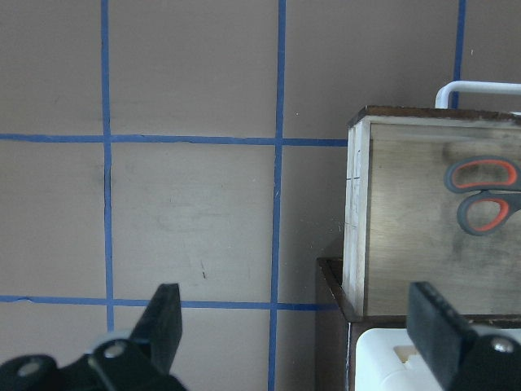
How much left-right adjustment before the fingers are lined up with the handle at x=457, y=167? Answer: Right 18.9cm.
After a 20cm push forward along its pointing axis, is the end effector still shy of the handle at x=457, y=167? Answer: Yes.
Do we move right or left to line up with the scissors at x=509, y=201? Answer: Right.
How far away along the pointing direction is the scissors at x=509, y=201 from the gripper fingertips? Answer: 26.0cm.
